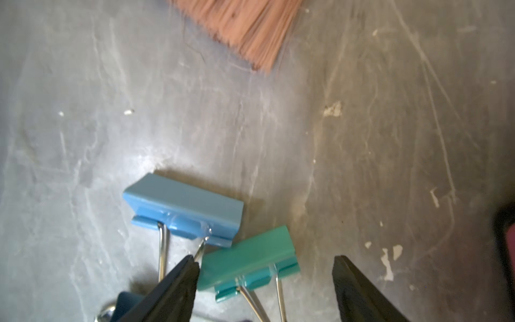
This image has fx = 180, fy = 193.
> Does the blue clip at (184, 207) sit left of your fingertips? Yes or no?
yes
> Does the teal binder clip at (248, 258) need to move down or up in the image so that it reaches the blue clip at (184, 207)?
up
